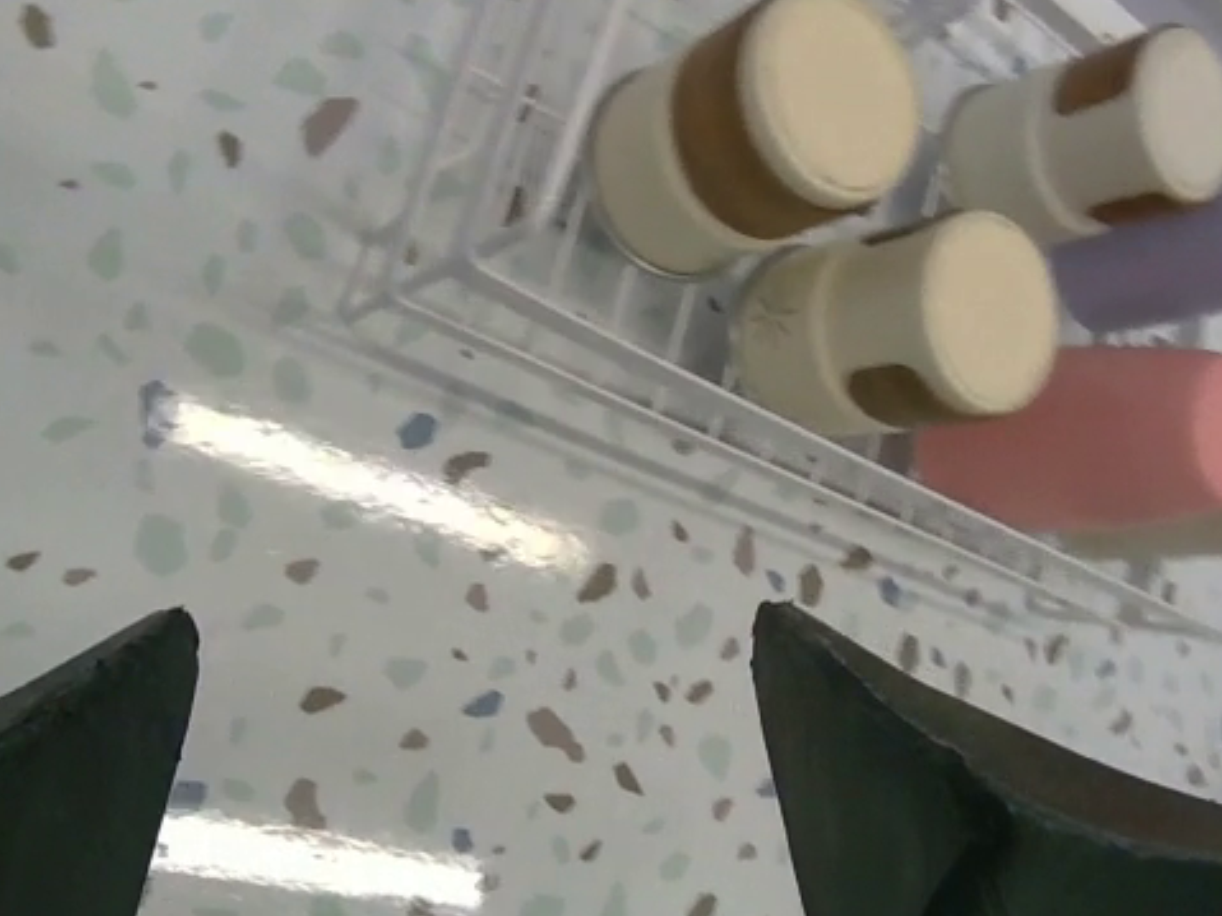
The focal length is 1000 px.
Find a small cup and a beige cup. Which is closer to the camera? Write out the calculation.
Small cup: pixel (1118, 133), depth ≈ 36.3 cm
Beige cup: pixel (774, 131), depth ≈ 27.4 cm
Depths: 27.4 < 36.3
Closer to the camera: beige cup
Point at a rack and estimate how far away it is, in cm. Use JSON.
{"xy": [613, 3], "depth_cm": 23.5}
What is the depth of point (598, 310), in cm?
39.7
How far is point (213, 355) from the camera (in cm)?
32.7
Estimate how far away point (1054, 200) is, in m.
0.395
